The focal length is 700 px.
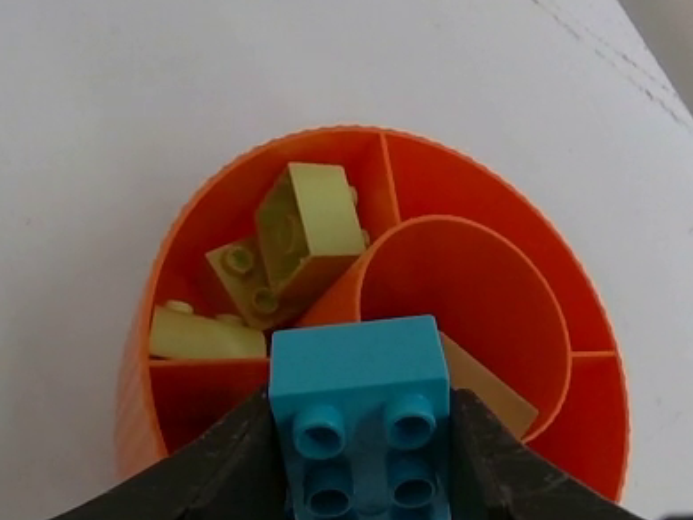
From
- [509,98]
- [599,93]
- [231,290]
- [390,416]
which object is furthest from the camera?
[599,93]

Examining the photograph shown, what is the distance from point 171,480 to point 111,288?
179 mm

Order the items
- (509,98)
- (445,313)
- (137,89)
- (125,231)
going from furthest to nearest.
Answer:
(509,98), (137,89), (125,231), (445,313)

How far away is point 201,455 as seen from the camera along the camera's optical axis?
0.336 ft

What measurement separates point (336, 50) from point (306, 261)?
0.615 feet

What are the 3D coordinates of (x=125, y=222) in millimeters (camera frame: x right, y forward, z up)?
(-84, 273, 14)

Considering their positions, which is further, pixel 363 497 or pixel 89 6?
pixel 89 6

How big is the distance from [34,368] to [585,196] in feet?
0.961

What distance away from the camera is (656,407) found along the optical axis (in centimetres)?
34.3

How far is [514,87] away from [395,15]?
7.9 cm

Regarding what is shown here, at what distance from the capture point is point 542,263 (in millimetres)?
229

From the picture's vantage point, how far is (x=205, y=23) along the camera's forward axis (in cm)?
33.1

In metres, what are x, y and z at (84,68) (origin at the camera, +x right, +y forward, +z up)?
(-0.106, 0.296, 0.077)

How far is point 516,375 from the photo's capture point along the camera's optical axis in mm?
187

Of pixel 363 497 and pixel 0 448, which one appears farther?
pixel 0 448

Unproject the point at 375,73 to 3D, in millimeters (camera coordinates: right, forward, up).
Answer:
(15, 362, 94)

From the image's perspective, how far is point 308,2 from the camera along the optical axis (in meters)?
0.365

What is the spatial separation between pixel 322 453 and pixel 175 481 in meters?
0.040

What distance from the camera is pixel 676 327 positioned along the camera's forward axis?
37.4cm

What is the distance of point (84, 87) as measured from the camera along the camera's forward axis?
29.2cm

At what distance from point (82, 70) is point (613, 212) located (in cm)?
28.2

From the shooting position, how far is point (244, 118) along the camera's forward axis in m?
0.317

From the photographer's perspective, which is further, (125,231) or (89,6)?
(89,6)
